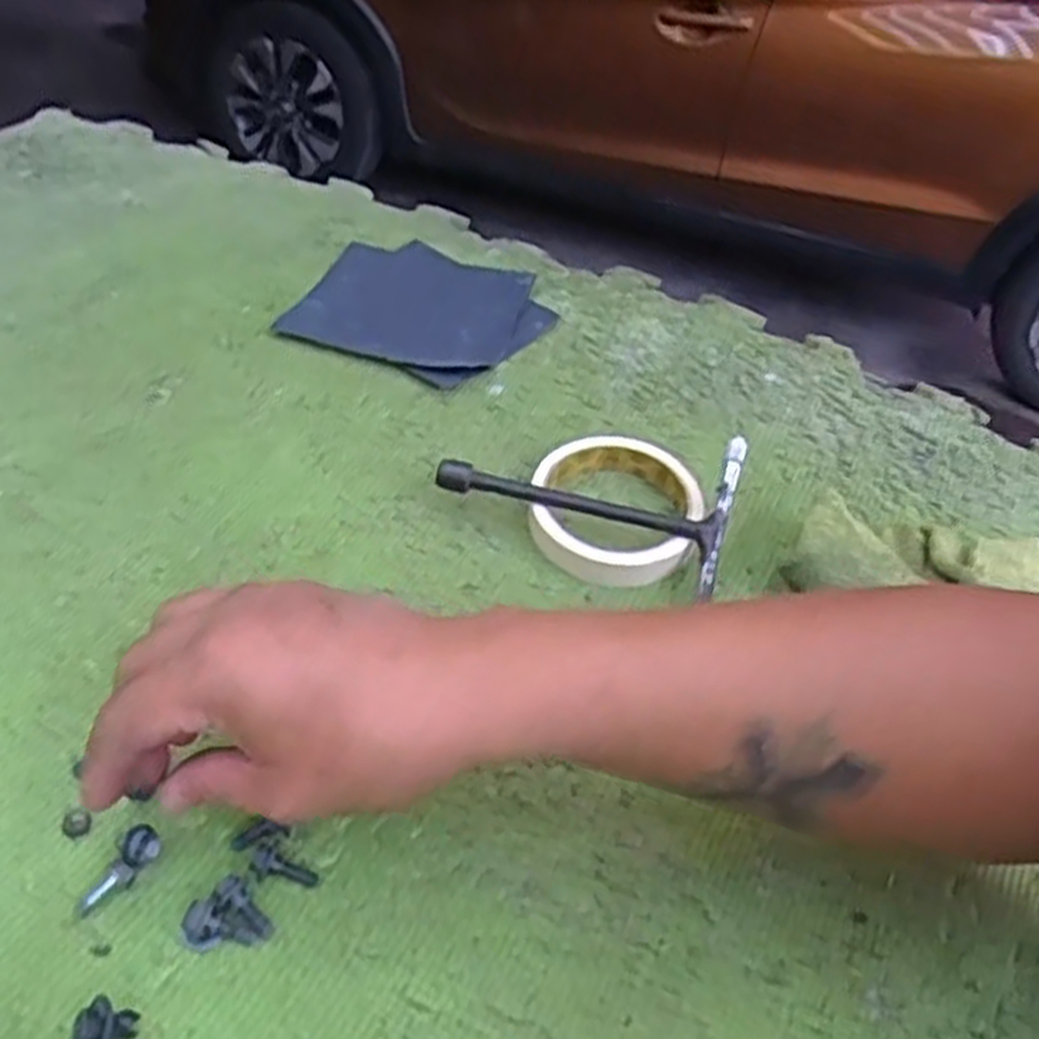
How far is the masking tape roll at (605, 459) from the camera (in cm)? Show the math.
Edge pixels: (528, 511), (705, 511)
Physical size ≈ 9.4 cm
Size in pixels = 705 - 528 = 177 px
Focal length ≈ 1000 px
Distance = focal length * physical size / size in pixels = 1000 * 9.4 / 177 = 53.1 cm
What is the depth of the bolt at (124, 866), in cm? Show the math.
Edge pixels: (146, 824), (83, 917)
Physical size ≈ 4.3 cm
Size in pixels = sqrt((146 - 83)^2 + (917 - 824)^2) = 112 px
Distance = focal length * physical size / size in pixels = 1000 * 4.3 / 112 = 38.4 cm
